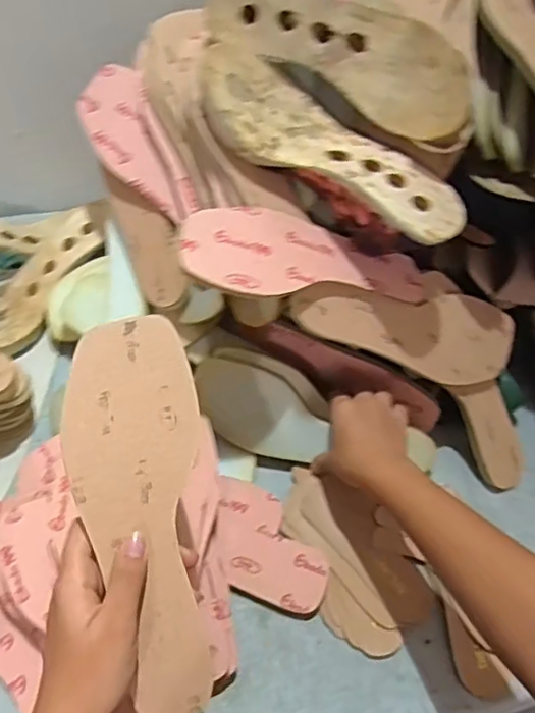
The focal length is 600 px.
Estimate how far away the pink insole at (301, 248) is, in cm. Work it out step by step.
Opposite edges: (179, 250), (416, 266)
Actual size ~ 20.3 cm
Size in pixels = sqrt((416 - 179)**2 + (266 - 250)**2) = 238 px
Distance = focal length * actual size / size in pixels = 600 * 20.3 / 238 = 51.2 cm
